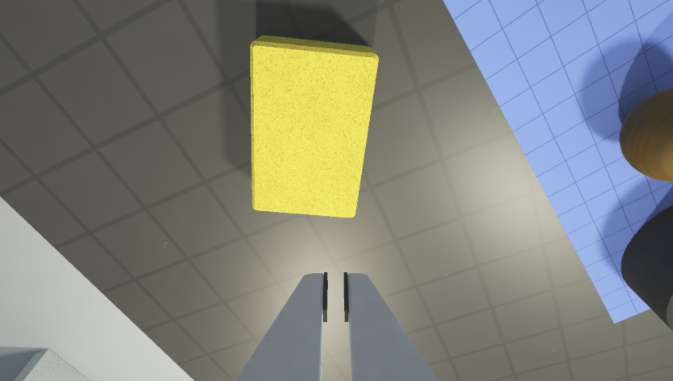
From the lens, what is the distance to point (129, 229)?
28.2 centimetres

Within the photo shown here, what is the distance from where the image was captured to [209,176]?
0.851 ft

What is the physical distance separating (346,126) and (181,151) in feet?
0.396

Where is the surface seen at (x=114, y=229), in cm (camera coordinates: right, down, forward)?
(-17.2, 3.0, 28.1)

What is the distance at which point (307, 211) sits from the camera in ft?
0.768

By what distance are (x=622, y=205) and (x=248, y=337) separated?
0.333m

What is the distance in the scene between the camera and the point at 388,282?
311 mm

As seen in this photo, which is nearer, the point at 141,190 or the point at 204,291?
the point at 141,190

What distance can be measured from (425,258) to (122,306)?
0.268m

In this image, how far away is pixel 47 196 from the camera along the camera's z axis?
0.874ft

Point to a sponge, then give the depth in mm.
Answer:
(309, 123), 205 mm

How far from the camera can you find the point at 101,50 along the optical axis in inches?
8.57

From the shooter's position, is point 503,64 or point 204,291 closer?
point 503,64

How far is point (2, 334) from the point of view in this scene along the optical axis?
168.3cm

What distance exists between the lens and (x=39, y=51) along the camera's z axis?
0.713 ft

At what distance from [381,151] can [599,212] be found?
177 millimetres

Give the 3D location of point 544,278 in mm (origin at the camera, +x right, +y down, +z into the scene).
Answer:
(178, 75, 310)

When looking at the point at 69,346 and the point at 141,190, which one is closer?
the point at 141,190
